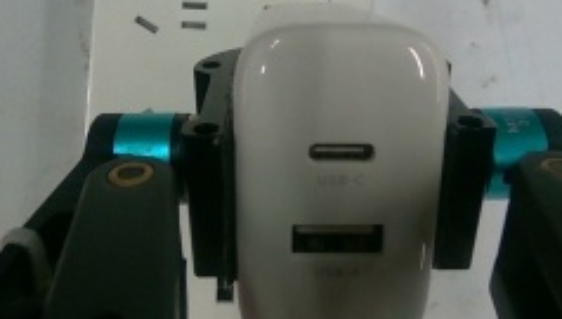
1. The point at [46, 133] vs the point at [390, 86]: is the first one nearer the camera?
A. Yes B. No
B
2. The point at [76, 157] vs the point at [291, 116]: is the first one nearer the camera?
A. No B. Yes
A
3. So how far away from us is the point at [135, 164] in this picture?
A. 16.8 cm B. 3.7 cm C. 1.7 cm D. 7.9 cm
D
